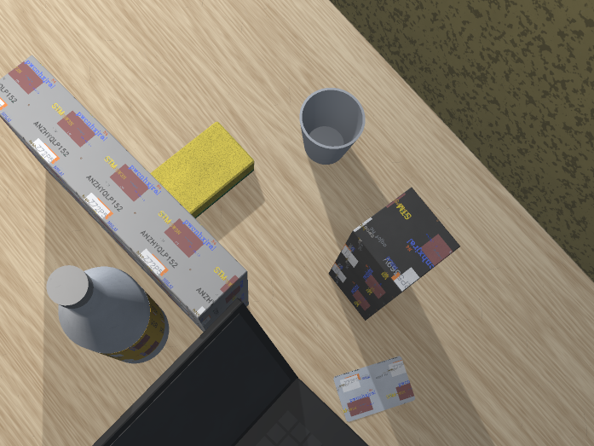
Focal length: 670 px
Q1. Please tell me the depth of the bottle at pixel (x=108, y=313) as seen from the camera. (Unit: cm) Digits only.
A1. 56.2

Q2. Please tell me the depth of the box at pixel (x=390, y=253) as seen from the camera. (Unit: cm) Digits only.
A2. 61.4

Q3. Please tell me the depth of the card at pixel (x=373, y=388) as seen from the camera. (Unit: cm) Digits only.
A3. 78.3

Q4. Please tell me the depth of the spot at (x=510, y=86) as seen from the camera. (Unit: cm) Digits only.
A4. 99.8

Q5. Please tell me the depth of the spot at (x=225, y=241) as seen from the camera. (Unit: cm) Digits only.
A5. 81.9

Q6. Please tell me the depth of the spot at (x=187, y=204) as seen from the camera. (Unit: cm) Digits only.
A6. 79.6

